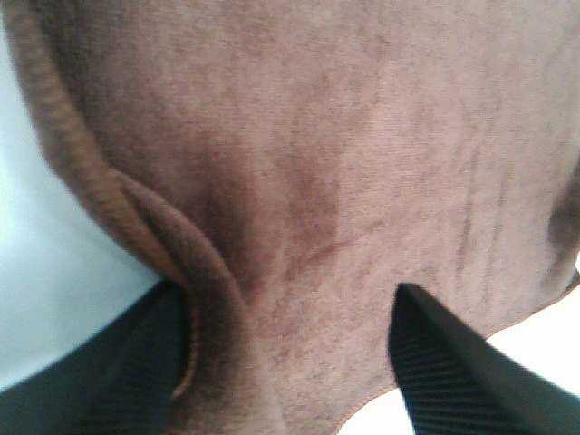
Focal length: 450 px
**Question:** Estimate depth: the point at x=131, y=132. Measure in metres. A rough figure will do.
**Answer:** 0.11m

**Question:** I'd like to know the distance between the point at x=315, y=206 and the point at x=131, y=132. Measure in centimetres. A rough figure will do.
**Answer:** 6cm

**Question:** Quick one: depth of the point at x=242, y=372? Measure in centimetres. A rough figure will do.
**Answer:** 13cm

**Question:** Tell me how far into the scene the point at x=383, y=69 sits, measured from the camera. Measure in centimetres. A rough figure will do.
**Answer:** 15cm

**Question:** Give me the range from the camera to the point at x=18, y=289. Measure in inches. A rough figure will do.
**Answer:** 4in

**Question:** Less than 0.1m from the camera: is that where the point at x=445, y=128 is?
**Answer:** no

